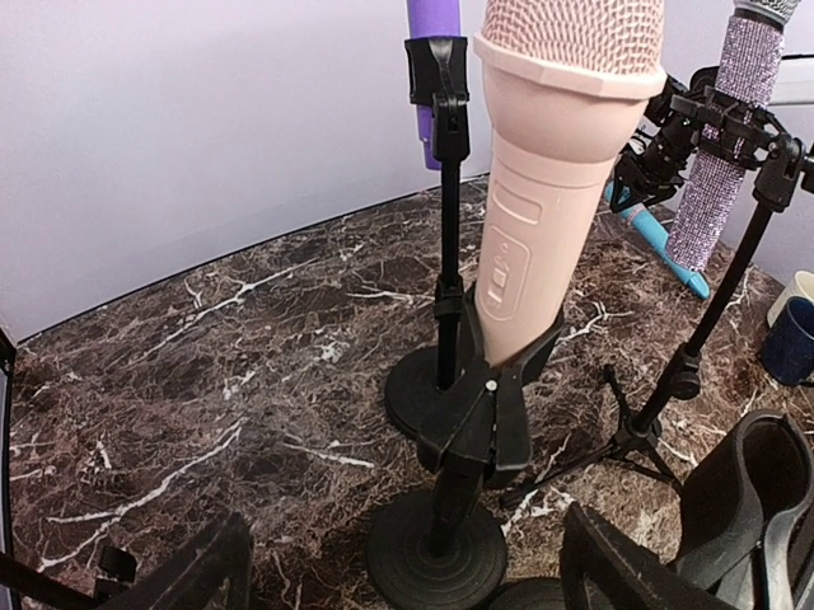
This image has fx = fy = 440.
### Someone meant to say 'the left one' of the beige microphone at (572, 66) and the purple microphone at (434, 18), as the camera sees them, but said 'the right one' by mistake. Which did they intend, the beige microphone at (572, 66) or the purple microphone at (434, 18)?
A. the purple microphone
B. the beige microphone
A

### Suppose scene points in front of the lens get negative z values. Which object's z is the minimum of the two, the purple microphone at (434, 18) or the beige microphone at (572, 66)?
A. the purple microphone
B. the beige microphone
A

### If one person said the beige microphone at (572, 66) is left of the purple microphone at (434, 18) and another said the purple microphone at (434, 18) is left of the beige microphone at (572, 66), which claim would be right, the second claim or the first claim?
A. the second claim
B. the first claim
A

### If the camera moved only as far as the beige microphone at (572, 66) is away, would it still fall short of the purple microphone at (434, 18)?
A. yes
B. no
A

